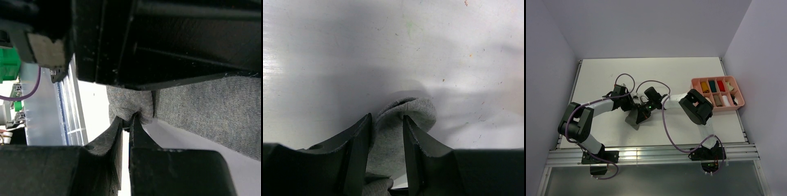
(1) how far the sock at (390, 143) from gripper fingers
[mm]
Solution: About 44 mm from the sock at (390, 143).
